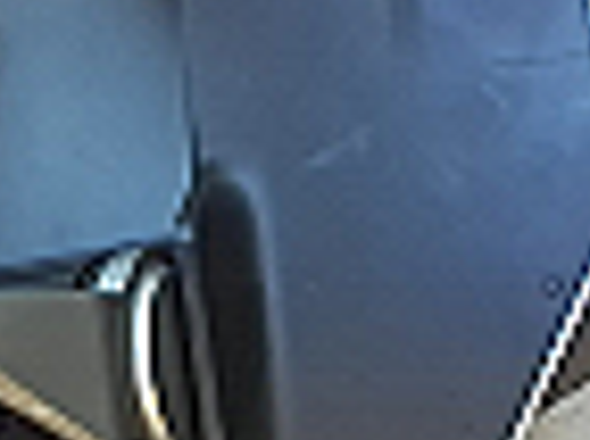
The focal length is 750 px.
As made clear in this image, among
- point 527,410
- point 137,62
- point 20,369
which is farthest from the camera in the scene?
point 137,62

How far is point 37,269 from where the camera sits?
481mm

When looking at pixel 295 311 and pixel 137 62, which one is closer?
pixel 295 311

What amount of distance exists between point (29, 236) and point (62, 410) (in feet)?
0.703

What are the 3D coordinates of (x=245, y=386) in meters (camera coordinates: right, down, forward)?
(-0.027, 0.090, 0.397)

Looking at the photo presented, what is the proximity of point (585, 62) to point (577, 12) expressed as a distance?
27 millimetres

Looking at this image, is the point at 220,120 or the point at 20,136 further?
the point at 20,136

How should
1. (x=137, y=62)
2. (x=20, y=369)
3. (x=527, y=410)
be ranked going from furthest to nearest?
(x=137, y=62) → (x=527, y=410) → (x=20, y=369)

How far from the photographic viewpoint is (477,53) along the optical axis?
1.347 feet

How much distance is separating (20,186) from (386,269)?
0.260 meters

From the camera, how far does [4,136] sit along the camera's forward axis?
51.2cm

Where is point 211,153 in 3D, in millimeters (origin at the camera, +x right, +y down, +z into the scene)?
(-48, -37, 429)

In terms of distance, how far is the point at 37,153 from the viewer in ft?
1.648

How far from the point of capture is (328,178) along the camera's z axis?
0.412 m

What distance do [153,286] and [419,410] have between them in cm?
15.1

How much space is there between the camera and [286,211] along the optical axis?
16.22 inches

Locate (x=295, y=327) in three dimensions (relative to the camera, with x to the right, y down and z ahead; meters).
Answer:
(0.000, 0.058, 0.398)

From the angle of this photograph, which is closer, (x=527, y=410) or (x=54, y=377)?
(x=54, y=377)

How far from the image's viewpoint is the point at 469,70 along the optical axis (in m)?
0.409

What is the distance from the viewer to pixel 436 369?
383 millimetres

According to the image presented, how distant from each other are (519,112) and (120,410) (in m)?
0.250

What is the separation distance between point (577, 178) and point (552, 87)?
1.94 inches

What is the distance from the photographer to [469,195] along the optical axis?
397 mm
